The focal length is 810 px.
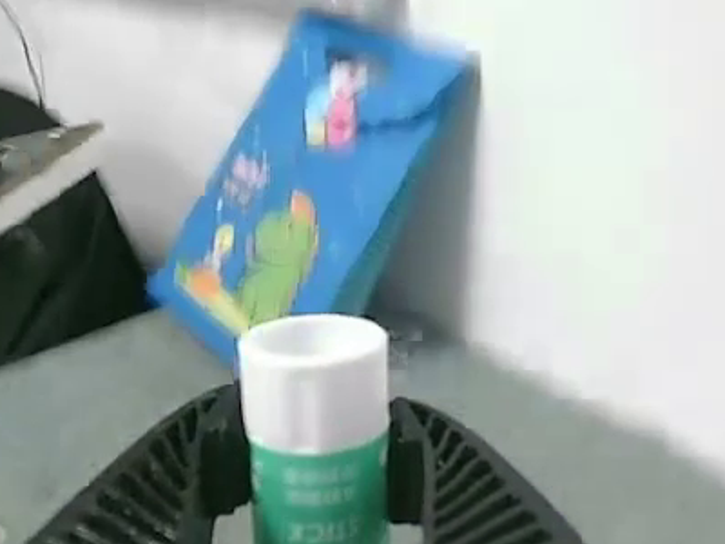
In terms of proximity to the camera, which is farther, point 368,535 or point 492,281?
point 492,281

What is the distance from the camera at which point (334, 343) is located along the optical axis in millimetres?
127

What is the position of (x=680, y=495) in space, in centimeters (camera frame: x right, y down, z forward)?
(18.8, 13.2, 48.6)

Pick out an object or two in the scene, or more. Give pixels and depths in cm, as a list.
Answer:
- green glue stick (316,492): 11.7 cm

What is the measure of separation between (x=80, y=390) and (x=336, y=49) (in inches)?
13.01

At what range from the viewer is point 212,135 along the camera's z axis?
91.2 cm

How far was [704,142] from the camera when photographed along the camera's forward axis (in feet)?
1.50

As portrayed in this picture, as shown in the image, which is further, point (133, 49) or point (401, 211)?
point (133, 49)

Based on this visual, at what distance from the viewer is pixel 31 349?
2.525ft

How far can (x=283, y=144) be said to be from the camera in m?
0.66

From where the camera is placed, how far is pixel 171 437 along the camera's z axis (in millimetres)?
119

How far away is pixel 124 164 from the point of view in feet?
3.66

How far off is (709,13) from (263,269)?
0.35 m

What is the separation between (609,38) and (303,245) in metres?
0.25

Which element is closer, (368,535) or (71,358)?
(368,535)

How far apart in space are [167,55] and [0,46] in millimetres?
597

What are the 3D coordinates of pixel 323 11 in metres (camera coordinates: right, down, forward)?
(-0.033, -0.221, 0.691)

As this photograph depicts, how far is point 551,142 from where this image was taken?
53.6 centimetres
